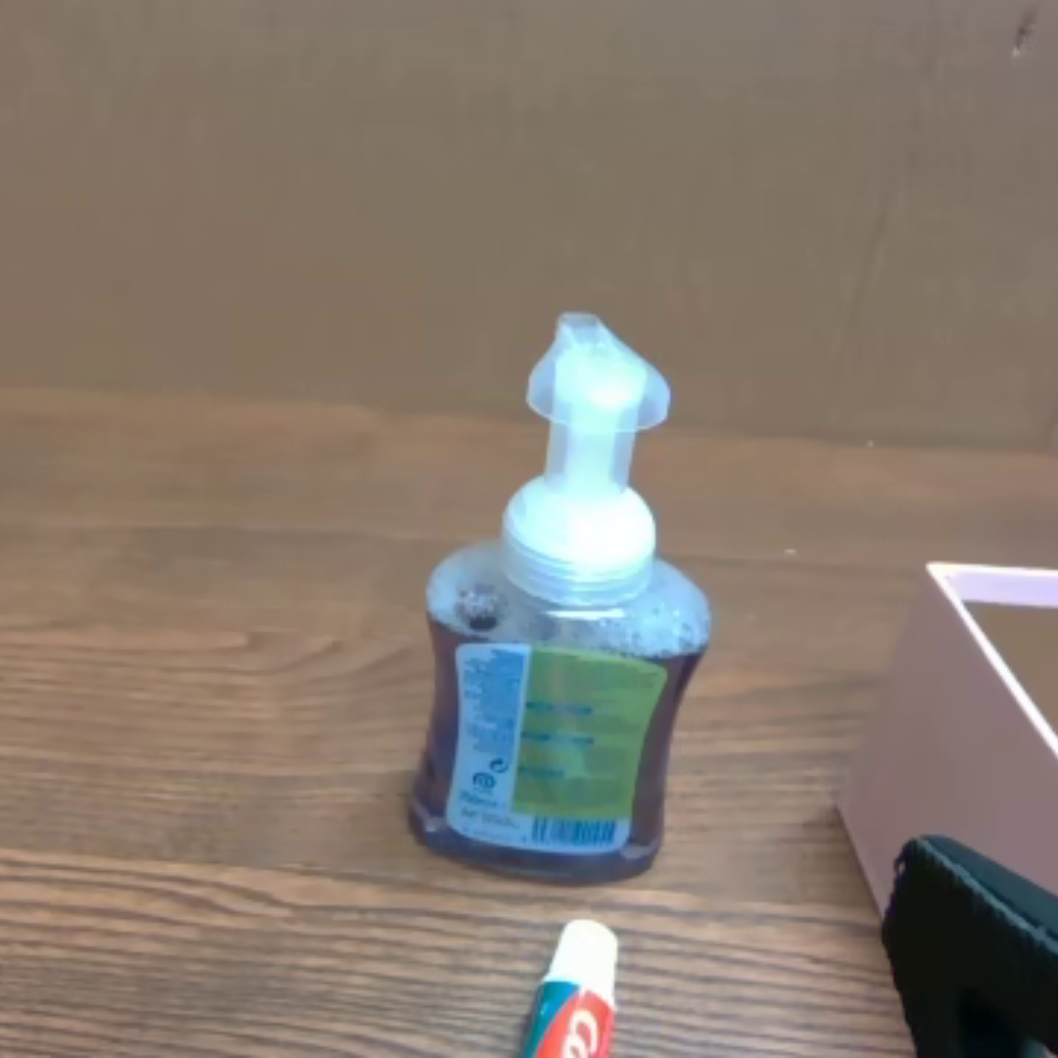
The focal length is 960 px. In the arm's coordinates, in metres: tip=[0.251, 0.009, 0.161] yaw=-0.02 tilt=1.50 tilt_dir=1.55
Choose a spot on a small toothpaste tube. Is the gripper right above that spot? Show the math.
Small toothpaste tube: at (574, 1012)
Going straight down, the gripper lands: below the image
Gap right in the image ≈ 0.047 m
Gap up in the image ≈ 0.085 m
Image right, in the arm's axes = (cos(yaw), sin(yaw)) = (cos(-0.02), sin(-0.02)) = (1.000, -0.020)
Image up, in the arm's axes = (-sin(yaw), cos(yaw)) = (0.020, 1.000)
Move = gap right * image right + gap up * image up = 0.047 * (1.000, -0.020) + 0.085 * (0.020, 1.000) = (0.049, 0.084) m
New position = tip + move = (0.251, 0.009) + (0.049, 0.084) = (0.300, 0.093) m
Distance to move = sqrt(0.049^2 + 0.084^2) = 0.097 m
Lined up (within 0.02 m)? 0.097 >= 0.02, so no
